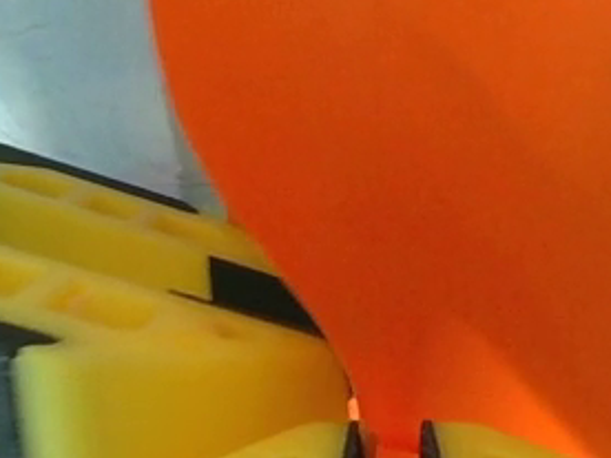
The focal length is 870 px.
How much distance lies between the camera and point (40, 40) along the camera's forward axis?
17.5 centimetres

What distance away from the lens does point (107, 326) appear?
0.314 feet

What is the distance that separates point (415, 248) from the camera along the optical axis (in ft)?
0.365

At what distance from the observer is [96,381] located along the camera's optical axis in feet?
0.268

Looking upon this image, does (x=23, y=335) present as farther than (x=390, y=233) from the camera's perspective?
No

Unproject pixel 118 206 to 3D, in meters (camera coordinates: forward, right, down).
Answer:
(0.135, -0.028, -0.004)

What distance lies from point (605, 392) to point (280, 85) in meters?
0.060

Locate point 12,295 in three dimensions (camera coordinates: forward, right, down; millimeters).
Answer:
(94, -30, 7)

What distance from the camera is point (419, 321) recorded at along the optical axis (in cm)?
11.4

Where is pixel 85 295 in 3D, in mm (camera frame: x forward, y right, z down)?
(98, -24, 7)

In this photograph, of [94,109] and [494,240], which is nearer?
[494,240]

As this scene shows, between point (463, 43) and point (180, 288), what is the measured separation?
53 millimetres

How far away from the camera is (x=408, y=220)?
0.111 metres

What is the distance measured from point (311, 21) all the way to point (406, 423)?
0.055 metres

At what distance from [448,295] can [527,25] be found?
0.036 meters

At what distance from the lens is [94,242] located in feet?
0.409

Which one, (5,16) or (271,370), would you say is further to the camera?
(5,16)

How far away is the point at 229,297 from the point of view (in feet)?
0.404

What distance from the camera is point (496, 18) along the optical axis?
0.092 metres

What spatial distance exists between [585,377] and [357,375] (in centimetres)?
3.2

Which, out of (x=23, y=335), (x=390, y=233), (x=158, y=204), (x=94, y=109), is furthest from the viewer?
(x=94, y=109)

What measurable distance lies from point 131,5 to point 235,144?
3.3cm

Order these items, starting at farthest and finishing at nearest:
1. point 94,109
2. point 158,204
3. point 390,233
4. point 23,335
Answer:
point 94,109
point 158,204
point 390,233
point 23,335
